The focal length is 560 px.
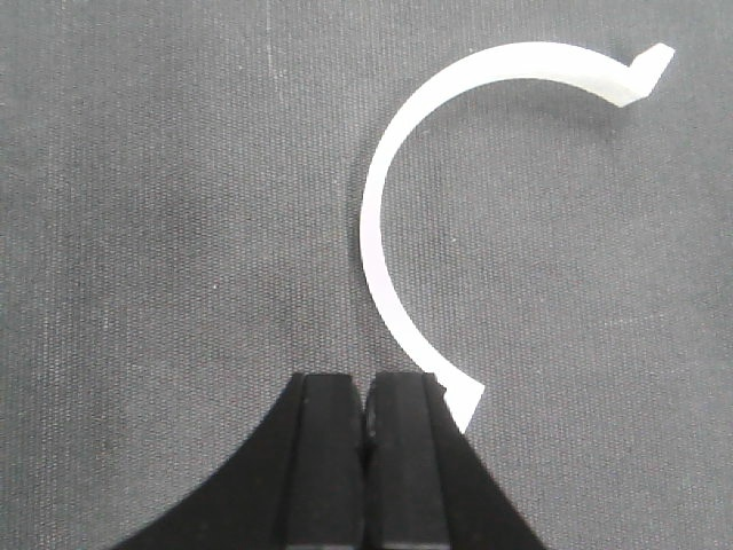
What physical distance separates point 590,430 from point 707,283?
0.09 m

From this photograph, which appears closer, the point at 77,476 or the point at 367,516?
the point at 367,516

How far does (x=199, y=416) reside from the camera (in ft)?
0.78

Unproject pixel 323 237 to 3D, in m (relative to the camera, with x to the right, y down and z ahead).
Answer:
(-0.013, -0.005, 0.249)

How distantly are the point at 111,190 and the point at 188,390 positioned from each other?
0.09 m

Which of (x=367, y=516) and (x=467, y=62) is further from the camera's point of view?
(x=467, y=62)

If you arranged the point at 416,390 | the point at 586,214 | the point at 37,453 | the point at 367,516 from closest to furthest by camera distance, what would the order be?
the point at 367,516 → the point at 416,390 → the point at 37,453 → the point at 586,214

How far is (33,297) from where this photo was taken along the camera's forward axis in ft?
0.78

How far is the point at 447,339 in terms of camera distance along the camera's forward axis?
24.8 cm

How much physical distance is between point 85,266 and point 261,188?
0.08 m

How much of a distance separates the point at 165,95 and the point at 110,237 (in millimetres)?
66

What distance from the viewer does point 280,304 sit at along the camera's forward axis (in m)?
0.24

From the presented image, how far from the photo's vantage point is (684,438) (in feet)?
0.82

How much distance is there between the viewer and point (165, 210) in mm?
245

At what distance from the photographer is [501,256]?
0.833ft

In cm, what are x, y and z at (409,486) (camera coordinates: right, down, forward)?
(0.7, 3.1, 7.5)

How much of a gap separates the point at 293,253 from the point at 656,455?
182 millimetres

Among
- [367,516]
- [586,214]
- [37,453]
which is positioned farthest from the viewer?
[586,214]

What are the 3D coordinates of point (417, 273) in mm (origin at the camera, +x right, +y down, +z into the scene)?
(28, 10, 250)

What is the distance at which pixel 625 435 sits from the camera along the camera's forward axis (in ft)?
0.82

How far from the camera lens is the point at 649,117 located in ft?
0.87

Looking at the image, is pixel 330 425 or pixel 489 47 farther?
pixel 489 47

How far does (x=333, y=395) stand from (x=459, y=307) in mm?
161
